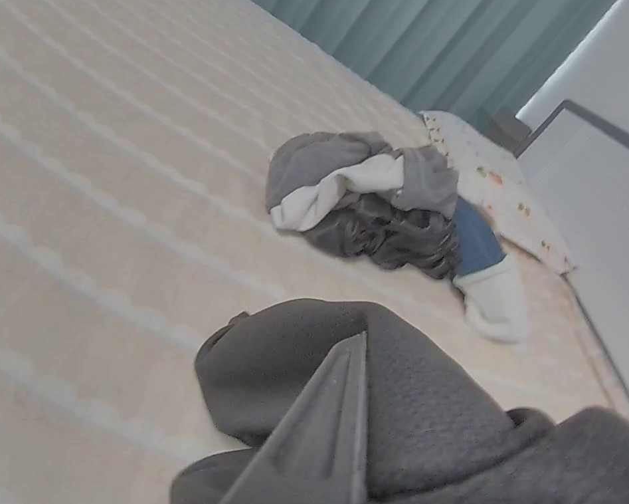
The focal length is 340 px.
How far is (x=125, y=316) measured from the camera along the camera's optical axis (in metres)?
0.243

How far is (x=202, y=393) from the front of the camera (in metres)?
0.236

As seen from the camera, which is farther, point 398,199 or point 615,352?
point 615,352

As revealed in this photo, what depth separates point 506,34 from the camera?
1.213m

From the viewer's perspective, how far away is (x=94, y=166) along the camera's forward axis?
29.6 centimetres

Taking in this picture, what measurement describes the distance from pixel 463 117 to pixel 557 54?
0.582 metres

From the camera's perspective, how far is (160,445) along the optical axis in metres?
0.205

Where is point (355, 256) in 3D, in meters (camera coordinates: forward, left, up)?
(0.429, -0.049, -0.006)

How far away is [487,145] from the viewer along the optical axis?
109.1 centimetres

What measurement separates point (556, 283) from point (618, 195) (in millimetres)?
310

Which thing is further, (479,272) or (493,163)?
(493,163)

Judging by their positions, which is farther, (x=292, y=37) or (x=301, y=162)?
(x=292, y=37)

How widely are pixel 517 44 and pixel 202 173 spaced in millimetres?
1611

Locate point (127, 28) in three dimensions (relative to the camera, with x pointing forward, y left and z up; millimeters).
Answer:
(462, 325, 342)

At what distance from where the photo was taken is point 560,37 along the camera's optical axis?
1147 millimetres

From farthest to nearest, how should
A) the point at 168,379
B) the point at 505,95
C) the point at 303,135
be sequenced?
the point at 505,95 → the point at 303,135 → the point at 168,379

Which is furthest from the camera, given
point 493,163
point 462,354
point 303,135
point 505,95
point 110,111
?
point 505,95

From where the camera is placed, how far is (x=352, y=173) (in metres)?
0.366

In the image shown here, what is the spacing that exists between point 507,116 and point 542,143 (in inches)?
15.21

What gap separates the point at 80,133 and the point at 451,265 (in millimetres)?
493

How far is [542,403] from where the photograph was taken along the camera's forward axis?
1.393 feet

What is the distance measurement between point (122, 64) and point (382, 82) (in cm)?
135.1

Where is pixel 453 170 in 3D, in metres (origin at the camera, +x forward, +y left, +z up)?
(0.431, -0.186, 0.105)
